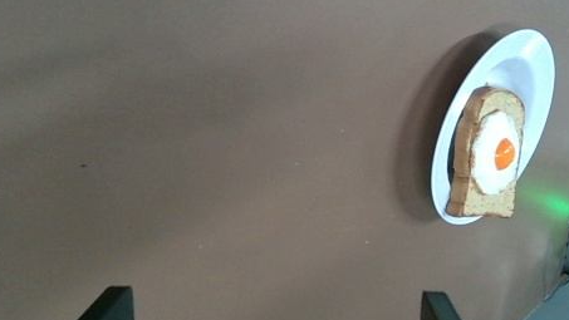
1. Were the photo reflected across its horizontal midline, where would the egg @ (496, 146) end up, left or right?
right
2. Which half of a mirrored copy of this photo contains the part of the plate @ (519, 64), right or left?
left
